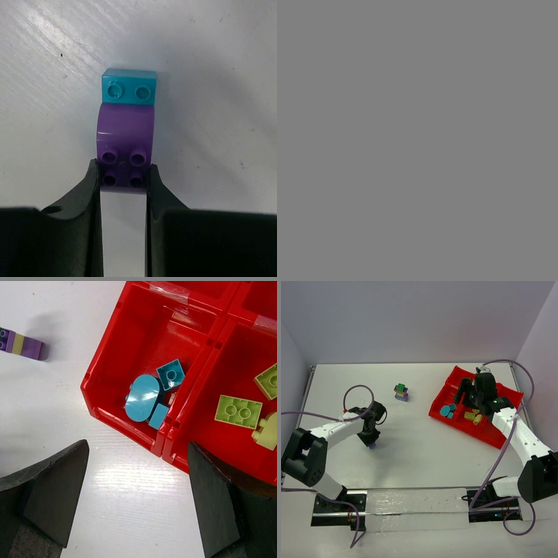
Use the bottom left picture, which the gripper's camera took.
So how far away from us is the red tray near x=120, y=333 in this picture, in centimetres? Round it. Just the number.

27

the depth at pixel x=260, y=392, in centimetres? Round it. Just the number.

27

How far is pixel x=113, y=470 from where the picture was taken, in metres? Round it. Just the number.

0.35

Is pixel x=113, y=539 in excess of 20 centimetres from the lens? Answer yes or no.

Yes.

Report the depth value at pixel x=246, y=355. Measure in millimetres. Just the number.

270

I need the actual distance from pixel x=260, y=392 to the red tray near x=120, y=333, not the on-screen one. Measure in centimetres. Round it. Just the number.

18

